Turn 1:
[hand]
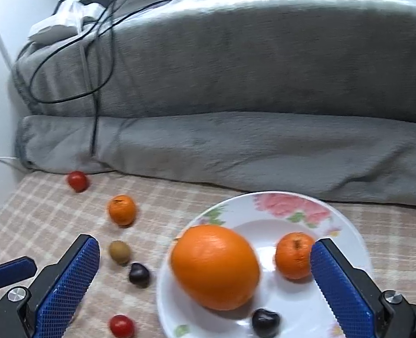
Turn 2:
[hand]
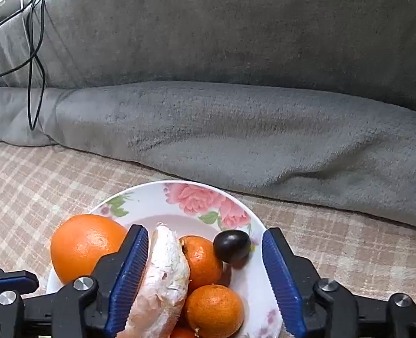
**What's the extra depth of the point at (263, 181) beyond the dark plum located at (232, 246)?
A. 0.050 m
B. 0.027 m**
A

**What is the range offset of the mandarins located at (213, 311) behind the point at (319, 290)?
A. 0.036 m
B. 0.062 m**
B

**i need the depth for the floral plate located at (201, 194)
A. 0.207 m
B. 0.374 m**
A

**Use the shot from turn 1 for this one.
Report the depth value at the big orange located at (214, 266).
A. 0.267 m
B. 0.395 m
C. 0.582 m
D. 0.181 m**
D

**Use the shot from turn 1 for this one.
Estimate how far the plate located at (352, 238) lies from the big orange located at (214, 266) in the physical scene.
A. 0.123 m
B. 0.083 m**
A

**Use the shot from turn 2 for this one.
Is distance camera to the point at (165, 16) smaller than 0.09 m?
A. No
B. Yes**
A

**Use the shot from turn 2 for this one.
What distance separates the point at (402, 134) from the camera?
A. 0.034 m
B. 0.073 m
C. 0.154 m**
C

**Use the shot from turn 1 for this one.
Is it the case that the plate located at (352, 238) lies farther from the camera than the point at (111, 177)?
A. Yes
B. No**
B

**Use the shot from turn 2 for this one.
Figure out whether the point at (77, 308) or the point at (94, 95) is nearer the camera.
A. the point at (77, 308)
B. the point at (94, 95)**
A

